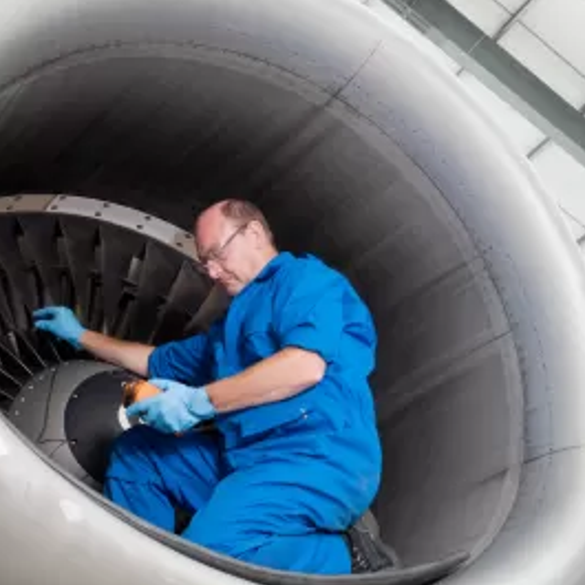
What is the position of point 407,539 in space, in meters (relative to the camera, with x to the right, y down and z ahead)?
(0.20, 0.43, 2.28)

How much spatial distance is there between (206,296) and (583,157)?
10029 millimetres

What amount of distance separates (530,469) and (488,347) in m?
0.26

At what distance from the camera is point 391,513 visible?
2.38 m

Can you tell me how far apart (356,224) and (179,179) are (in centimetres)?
34

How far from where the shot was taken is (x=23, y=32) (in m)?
1.84

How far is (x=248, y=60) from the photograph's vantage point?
214 centimetres

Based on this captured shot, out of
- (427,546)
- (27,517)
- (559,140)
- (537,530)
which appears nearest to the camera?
(27,517)

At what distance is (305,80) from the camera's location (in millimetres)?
2172

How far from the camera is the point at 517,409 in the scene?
210cm

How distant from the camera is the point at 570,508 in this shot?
190 cm

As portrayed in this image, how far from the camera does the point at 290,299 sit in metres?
2.10

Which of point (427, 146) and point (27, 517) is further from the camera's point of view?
point (427, 146)

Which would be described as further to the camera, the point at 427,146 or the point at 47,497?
the point at 427,146

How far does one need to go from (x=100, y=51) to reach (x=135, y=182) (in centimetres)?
47

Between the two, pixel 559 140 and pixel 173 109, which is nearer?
pixel 173 109

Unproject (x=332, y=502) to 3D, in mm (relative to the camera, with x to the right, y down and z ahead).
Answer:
(58, 305, 1918)

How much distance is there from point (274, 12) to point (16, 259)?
0.71m

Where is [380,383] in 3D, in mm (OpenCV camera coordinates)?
(164, 169, 2471)

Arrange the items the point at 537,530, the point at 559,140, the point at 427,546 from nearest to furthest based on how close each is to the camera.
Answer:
the point at 537,530 < the point at 427,546 < the point at 559,140

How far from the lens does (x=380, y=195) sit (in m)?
2.33

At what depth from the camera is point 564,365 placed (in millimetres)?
2075

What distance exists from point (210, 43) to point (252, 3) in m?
0.10
